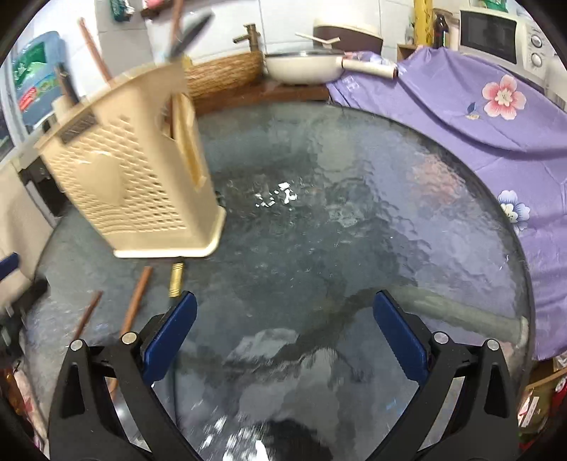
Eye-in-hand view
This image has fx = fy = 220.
### distance camera the utensil basket at (141, 191)
A: 6.1cm
B: 12.6cm
B: 12.6cm

### distance camera point (192, 242)
A: 17.1cm
B: 8.7cm
A: 17.1cm

### distance camera point (341, 159)
A: 27.1cm
B: 17.1cm
A: 27.1cm

### distance camera point (223, 127)
A: 85.2cm
B: 40.4cm
C: 123.7cm
D: 58.7cm
B: 40.4cm

### distance camera point (356, 240)
A: 28.2cm
B: 18.2cm
B: 18.2cm

### distance camera point (287, 280)
A: 16.3cm
B: 7.9cm
A: 16.3cm

